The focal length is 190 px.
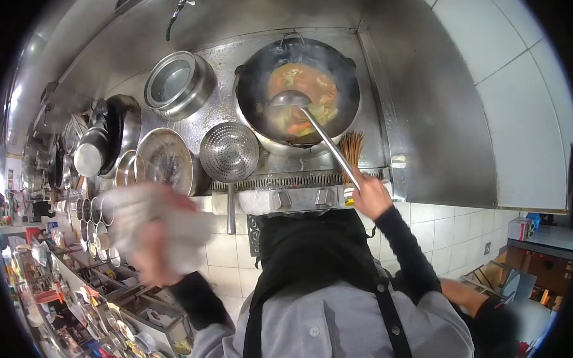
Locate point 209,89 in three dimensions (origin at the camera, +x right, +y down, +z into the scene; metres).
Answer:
(-0.382, -0.451, 0.845)

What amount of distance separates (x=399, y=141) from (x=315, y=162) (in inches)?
15.51

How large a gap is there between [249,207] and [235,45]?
86.6 centimetres

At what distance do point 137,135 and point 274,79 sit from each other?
855mm

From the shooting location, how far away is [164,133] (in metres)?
0.594

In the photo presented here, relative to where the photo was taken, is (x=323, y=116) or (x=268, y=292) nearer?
(x=268, y=292)

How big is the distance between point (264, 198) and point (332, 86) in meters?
0.516

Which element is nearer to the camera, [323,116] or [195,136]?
[323,116]

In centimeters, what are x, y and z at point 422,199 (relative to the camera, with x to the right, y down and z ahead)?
(53.8, 7.5, 62.8)

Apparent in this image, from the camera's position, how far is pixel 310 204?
0.712m

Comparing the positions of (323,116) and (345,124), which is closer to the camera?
(345,124)

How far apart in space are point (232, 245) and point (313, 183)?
1.084 meters

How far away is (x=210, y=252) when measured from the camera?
1570 mm

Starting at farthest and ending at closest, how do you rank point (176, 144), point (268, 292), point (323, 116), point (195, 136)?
1. point (195, 136)
2. point (323, 116)
3. point (176, 144)
4. point (268, 292)

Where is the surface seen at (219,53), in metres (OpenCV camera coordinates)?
(-0.371, -0.701, 0.863)

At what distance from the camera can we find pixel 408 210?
1.476 metres

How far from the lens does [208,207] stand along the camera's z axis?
0.791m

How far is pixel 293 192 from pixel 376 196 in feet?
1.239

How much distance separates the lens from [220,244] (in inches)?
61.08

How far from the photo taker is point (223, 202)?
0.745 meters

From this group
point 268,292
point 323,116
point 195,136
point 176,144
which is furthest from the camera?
point 195,136

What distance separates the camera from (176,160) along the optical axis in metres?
0.634

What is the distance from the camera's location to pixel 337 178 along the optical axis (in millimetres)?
808
